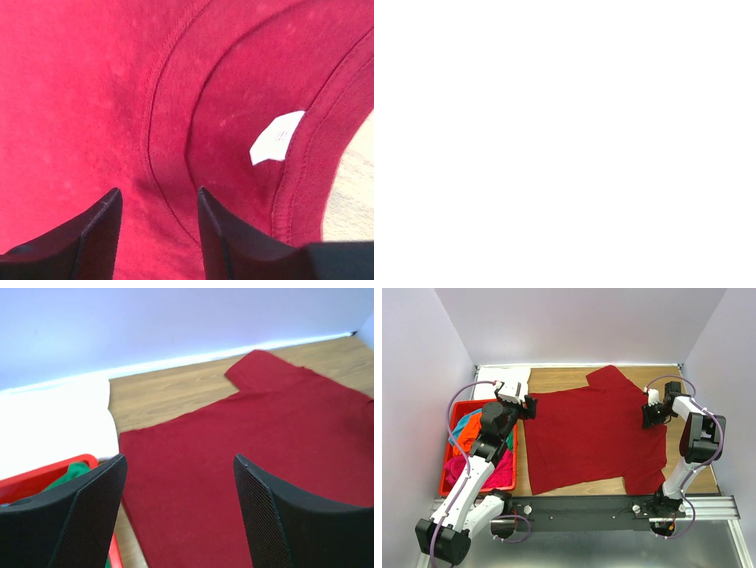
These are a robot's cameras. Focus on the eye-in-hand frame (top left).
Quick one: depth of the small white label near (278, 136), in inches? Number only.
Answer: 5.7
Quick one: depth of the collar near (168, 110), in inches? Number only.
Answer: 5.7
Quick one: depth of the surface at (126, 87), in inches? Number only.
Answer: 5.7
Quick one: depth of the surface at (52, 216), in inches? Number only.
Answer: 7.2
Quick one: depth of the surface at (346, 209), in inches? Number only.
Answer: 6.1
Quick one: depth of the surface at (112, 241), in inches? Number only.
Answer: 4.6
